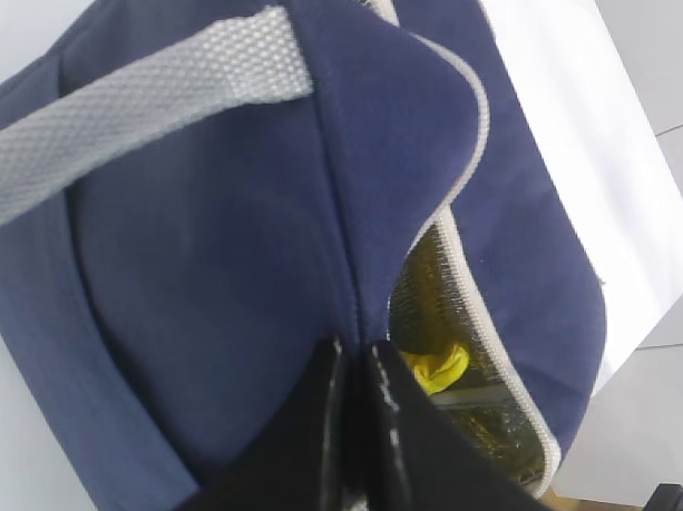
Input: How far is the surface at x=302, y=493 from where the picture was taken? I need it in meters.
Output: about 0.067 m
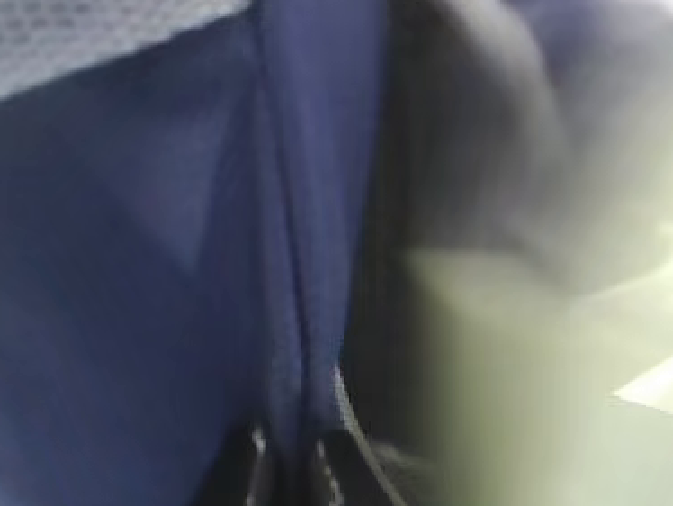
Input: How far is the surface at x=288, y=434 from where the picture was taken? I need it in meters.
Output: about 0.106 m
